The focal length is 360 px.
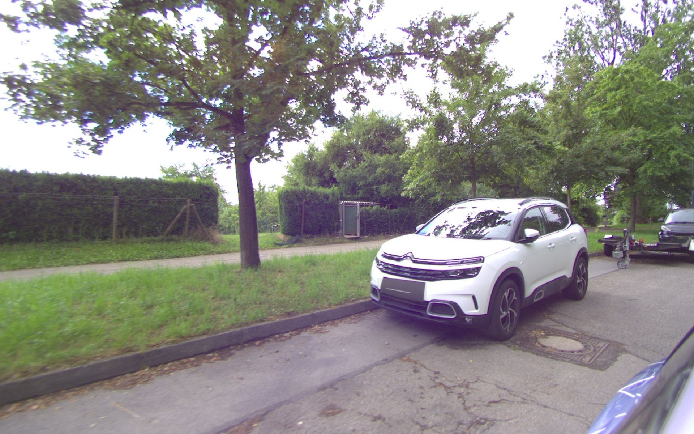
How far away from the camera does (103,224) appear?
11952 millimetres

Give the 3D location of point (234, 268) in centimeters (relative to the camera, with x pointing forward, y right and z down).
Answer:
(691, -207, 102)

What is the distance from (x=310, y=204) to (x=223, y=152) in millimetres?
10619

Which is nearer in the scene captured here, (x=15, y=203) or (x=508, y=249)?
(x=508, y=249)

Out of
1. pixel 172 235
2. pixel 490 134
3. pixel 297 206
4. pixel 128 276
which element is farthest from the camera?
pixel 297 206

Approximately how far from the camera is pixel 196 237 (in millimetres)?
13515

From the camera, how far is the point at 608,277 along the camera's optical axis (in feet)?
25.0

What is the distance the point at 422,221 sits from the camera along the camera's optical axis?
5.93m

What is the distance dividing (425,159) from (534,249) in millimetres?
7779

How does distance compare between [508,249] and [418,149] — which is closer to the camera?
[508,249]

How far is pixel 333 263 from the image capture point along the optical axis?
7332 millimetres

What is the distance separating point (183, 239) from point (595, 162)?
16661mm

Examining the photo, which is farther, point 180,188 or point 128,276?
point 180,188

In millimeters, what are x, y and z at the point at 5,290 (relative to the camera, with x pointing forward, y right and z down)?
(4761, -4469, 991)

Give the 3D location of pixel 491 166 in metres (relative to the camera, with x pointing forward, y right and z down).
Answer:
(12.20, 5.06, -1.52)

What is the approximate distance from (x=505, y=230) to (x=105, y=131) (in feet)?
24.6

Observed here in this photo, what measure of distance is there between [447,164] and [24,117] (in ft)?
36.0

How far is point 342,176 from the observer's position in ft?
82.2

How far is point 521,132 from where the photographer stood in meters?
11.8

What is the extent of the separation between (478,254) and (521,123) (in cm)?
832

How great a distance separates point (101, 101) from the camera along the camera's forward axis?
5.11 m

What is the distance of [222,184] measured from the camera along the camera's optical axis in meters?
56.9

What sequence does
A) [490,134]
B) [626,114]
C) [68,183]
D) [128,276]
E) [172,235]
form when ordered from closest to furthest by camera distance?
1. [128,276]
2. [490,134]
3. [68,183]
4. [172,235]
5. [626,114]
